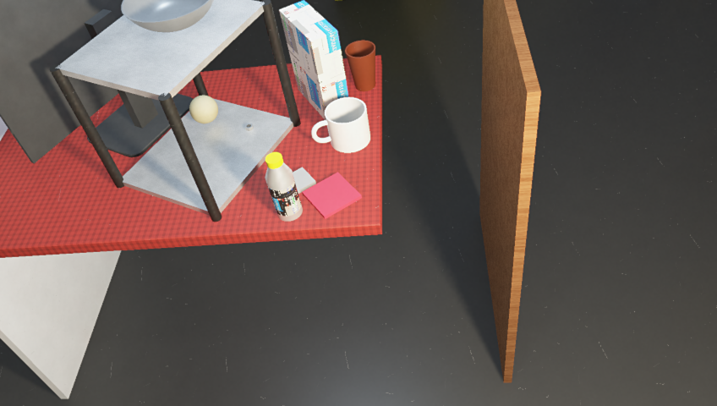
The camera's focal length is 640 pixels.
Input: How far off is the bottle at x=282, y=188 from whoever took this picture?
Output: ~116 cm
Input: please estimate depth for the bowl at x=164, y=13
Output: ~123 cm
Input: farther from camera: pixel x=173, y=189 than pixel x=673, y=333? (Y/N)
Output: N
